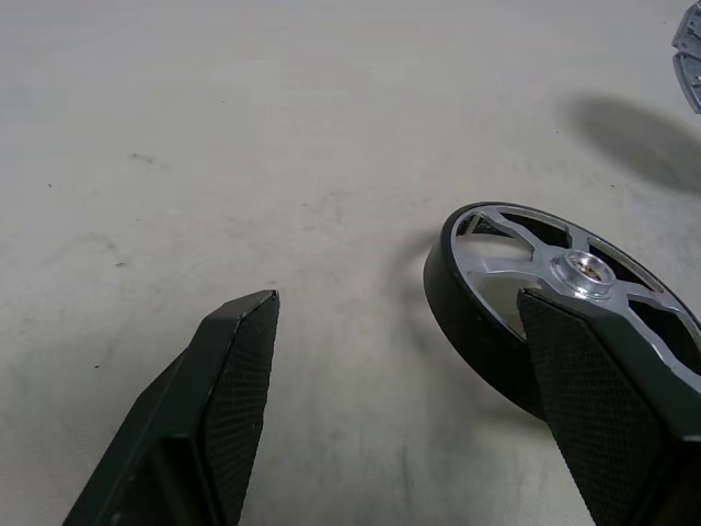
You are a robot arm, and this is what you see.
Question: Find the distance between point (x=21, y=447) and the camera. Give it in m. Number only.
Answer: 0.079

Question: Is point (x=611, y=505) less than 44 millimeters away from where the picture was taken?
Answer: no

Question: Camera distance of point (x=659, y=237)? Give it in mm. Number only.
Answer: 163

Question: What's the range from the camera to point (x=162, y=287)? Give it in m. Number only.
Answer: 0.109

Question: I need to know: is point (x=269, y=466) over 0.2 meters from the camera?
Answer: no

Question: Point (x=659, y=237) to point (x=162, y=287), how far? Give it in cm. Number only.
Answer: 17.6

